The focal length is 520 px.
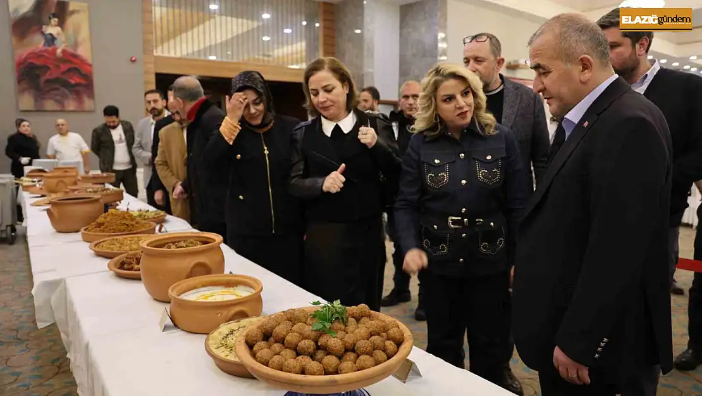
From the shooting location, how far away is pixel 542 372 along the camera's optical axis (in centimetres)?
131

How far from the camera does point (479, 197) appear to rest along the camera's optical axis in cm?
185

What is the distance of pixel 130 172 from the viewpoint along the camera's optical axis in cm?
673

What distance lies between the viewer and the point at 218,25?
8.37 m

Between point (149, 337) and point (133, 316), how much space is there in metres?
0.16

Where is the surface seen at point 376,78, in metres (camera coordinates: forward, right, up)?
(8.51, 0.42, 1.95)

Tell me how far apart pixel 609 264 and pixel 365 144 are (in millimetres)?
1175

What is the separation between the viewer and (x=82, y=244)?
2.12m

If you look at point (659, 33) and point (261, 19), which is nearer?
point (261, 19)

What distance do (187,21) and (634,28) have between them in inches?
292

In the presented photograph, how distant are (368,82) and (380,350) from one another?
7839 mm

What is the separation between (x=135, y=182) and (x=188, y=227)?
4.81m

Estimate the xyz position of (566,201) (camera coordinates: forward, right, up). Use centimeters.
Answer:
(118, 49, -1)

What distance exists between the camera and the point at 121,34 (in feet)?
25.1

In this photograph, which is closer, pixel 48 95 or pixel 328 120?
pixel 328 120

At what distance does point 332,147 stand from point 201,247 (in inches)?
35.4

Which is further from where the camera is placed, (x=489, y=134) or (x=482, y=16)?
(x=482, y=16)

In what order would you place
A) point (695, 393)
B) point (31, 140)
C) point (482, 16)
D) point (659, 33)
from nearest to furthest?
point (695, 393)
point (31, 140)
point (482, 16)
point (659, 33)

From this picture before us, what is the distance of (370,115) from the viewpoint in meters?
2.24

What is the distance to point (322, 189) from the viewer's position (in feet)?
6.47

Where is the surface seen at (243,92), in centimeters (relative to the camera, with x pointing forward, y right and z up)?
(217, -45, 44)

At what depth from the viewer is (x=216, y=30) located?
838cm

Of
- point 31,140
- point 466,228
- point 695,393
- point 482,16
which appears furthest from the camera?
point 482,16
